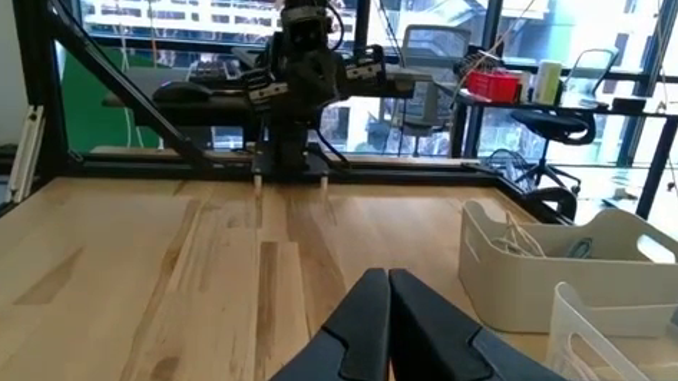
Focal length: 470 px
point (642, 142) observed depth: 3.99 m.
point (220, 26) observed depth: 3.40 m.
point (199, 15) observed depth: 3.36 m.
